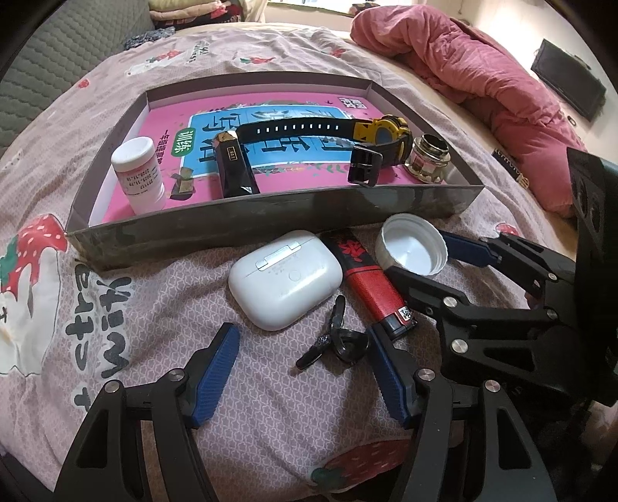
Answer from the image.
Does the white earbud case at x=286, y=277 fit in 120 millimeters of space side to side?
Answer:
Yes.
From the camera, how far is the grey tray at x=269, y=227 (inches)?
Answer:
5.1 inches.
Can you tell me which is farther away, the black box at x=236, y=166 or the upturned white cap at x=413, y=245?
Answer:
The upturned white cap.
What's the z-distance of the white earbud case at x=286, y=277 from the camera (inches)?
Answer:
4.7 inches.
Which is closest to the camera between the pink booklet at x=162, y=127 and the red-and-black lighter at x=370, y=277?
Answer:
The red-and-black lighter.
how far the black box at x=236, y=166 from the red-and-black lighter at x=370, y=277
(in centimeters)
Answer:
10.2 centimeters.
